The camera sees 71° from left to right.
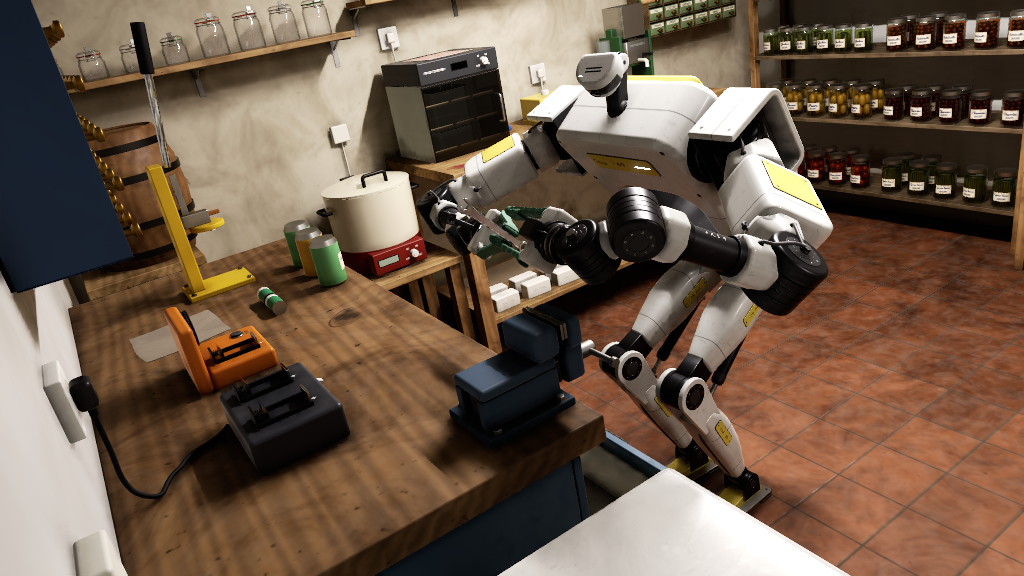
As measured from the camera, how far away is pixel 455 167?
8.986 ft

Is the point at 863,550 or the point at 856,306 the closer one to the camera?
the point at 863,550

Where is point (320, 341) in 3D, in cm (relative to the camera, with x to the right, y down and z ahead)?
(-37.8, 10.5, 141.9)

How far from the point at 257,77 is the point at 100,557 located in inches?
97.17

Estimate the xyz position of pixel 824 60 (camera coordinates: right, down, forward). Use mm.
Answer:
(1699, -1237, 3912)

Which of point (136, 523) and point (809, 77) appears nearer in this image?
point (136, 523)

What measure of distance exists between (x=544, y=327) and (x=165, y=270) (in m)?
1.624

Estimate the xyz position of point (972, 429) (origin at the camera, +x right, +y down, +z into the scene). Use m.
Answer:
(1.392, 0.428, 2.175)

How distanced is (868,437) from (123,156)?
2.397 m

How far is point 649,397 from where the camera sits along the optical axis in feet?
6.479

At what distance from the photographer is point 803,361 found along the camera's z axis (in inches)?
105.38

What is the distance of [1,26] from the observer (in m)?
0.866

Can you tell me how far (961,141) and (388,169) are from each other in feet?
8.973

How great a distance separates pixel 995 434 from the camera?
7.014 ft

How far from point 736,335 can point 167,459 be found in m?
1.287

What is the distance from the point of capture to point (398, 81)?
9.433 ft

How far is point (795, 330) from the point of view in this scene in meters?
2.895

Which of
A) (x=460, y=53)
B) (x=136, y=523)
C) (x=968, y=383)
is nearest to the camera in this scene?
(x=136, y=523)

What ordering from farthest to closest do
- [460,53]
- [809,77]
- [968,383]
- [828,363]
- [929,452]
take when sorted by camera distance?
[809,77] → [460,53] → [828,363] → [968,383] → [929,452]

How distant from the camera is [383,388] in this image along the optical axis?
1.200 m

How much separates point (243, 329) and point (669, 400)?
3.254ft

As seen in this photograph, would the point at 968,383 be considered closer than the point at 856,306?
Yes

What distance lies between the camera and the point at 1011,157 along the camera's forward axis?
10.880 feet
